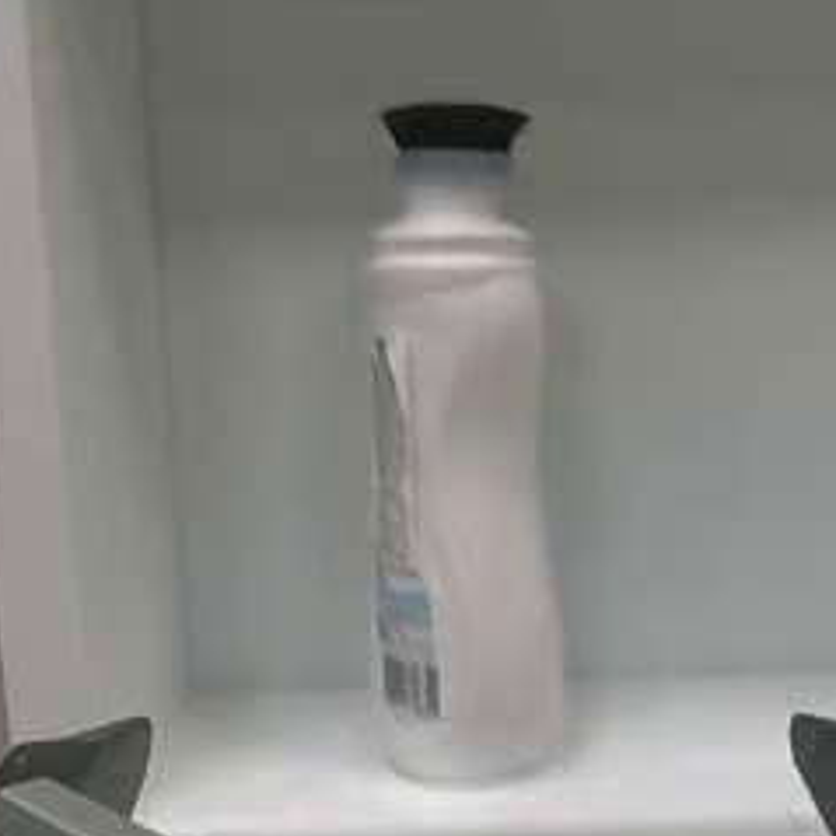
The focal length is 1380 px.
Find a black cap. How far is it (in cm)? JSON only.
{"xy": [456, 127], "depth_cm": 29.3}
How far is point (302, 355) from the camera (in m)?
0.366
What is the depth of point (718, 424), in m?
0.364
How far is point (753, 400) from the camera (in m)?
0.362
